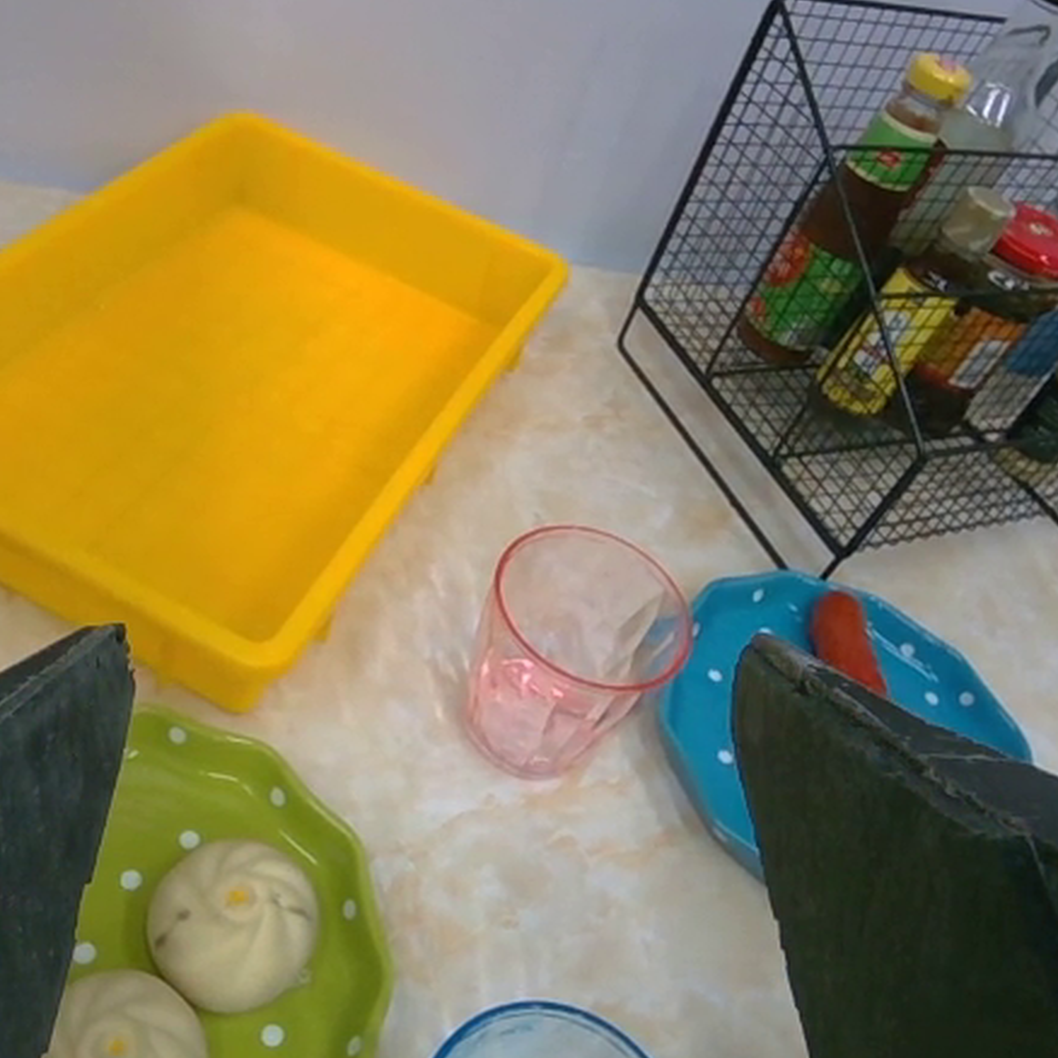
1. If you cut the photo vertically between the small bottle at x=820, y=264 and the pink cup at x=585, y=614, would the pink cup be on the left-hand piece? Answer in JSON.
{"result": "yes"}
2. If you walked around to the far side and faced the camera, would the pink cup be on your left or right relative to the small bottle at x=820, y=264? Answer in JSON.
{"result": "right"}
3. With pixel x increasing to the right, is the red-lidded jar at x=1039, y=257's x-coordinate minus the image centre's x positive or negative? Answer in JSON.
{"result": "positive"}
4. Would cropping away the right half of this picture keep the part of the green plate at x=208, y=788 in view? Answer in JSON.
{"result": "yes"}
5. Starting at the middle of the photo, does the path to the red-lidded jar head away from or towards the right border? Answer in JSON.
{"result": "towards"}
